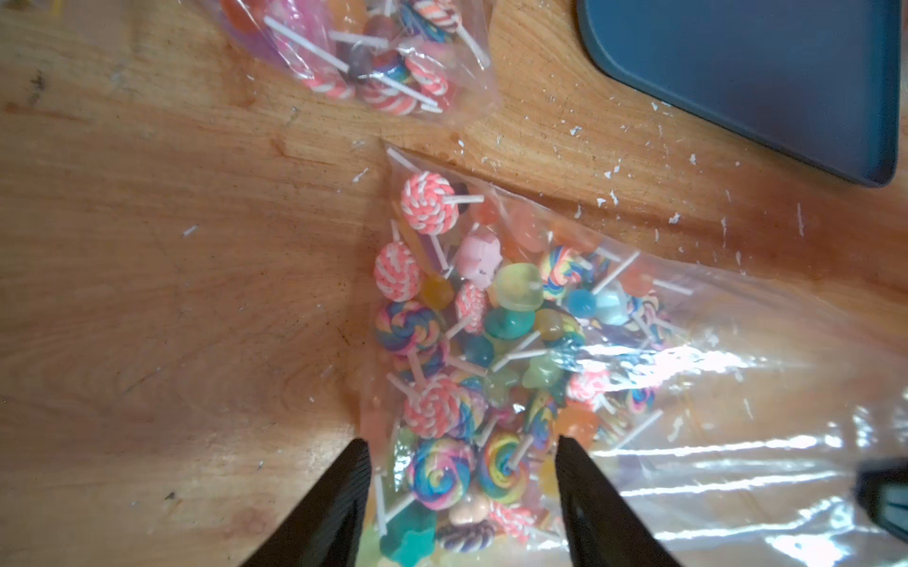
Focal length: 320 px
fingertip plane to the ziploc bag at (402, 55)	7.8 cm
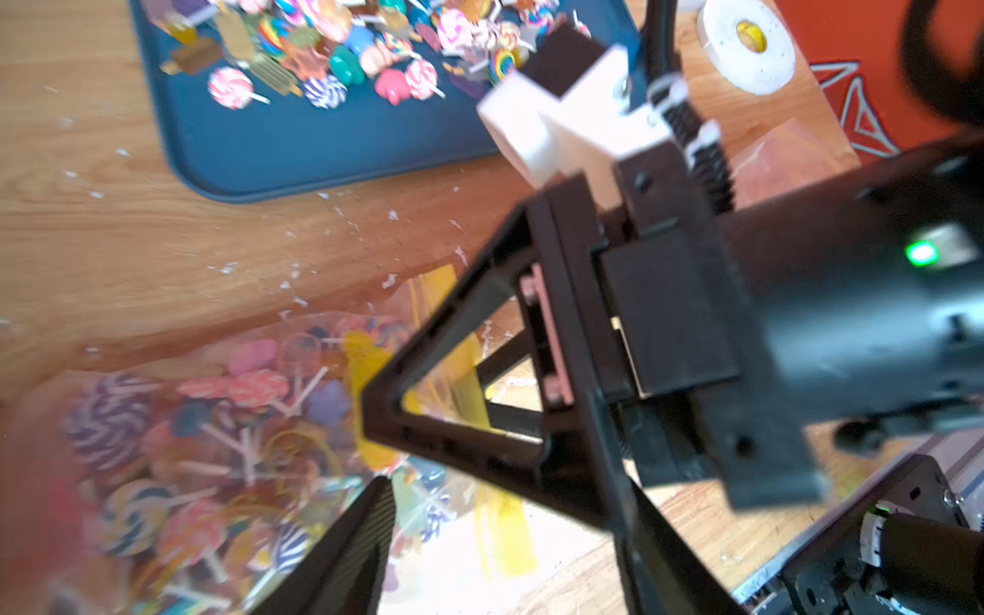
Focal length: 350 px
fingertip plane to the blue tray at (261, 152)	17.8 cm
